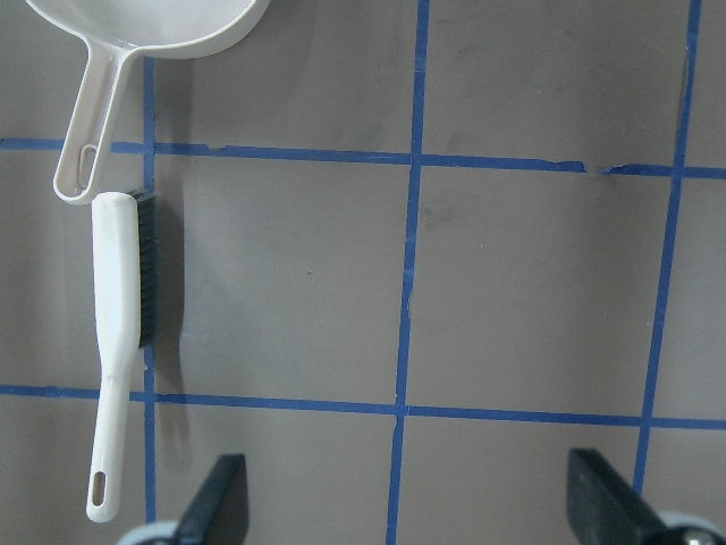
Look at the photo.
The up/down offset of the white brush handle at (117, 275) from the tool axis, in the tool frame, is 3 cm up.
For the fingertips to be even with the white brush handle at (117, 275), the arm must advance 28 cm.
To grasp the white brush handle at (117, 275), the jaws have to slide left.
